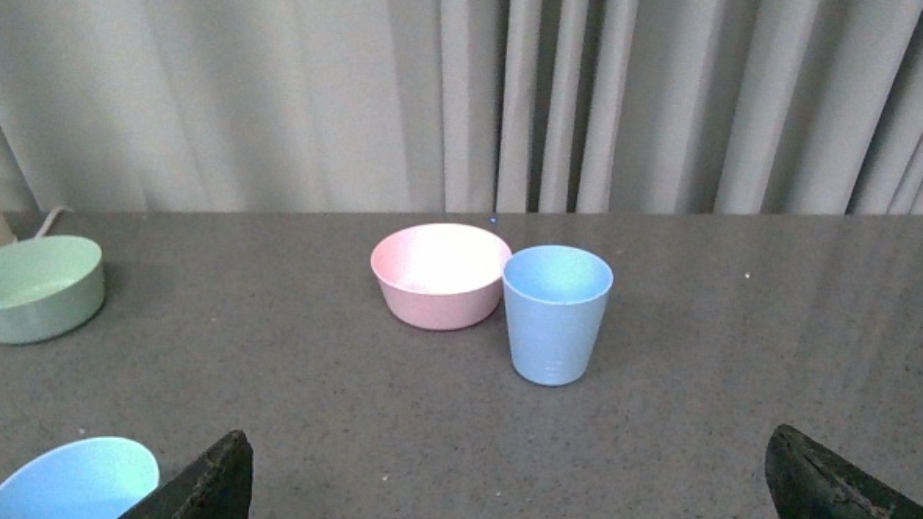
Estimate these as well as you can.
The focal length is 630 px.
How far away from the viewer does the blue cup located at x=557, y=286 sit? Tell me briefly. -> Maybe 47.8 cm.
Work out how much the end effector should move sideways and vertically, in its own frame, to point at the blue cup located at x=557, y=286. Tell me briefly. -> The gripper should go 6.9 cm right and 15.7 cm down.
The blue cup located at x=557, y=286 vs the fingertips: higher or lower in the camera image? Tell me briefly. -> In the camera image, the blue cup located at x=557, y=286 appears higher than the fingertips.
